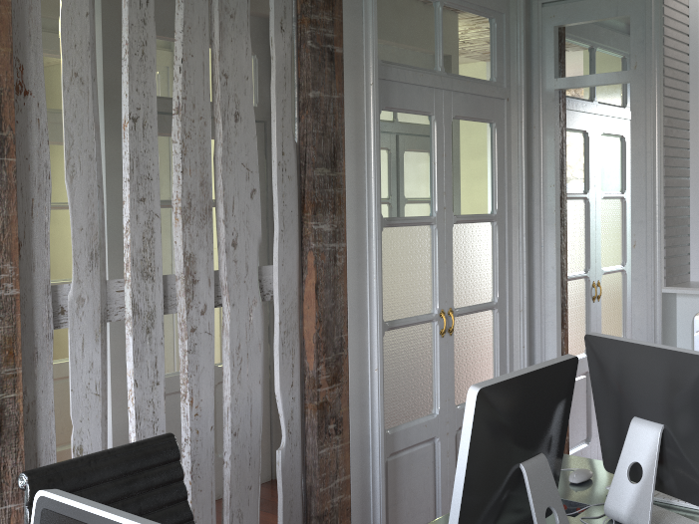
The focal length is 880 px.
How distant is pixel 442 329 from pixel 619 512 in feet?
5.02

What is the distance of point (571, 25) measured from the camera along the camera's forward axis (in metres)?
4.15

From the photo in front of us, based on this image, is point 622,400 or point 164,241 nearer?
point 622,400

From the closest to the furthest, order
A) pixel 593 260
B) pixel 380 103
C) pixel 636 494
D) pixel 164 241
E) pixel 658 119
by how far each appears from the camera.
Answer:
pixel 636 494 < pixel 380 103 < pixel 658 119 < pixel 593 260 < pixel 164 241

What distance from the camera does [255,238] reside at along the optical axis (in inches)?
115

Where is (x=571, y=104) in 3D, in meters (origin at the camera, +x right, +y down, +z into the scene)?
(1.19, -0.85, 4.68)

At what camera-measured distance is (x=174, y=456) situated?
2252mm

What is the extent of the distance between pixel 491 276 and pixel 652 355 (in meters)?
1.84

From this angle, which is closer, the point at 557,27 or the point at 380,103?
the point at 380,103

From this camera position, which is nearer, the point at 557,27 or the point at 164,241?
the point at 557,27

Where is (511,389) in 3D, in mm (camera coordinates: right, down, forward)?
(351, 276, 1923)

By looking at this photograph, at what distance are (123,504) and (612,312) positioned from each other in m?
3.76

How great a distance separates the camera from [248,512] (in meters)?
2.94

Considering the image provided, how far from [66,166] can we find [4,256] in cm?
31

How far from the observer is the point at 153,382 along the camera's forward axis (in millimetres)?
2615

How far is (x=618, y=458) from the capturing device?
2508 mm

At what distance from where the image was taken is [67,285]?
2404mm

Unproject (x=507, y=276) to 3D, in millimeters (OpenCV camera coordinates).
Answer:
(752, 69, 4206)

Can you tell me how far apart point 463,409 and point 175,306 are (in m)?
1.70

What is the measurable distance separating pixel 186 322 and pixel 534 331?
2.16 meters

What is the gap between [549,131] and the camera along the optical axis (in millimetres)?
4216

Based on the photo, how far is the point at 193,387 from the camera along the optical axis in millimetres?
2735

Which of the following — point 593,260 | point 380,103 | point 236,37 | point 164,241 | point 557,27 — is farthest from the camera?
point 164,241
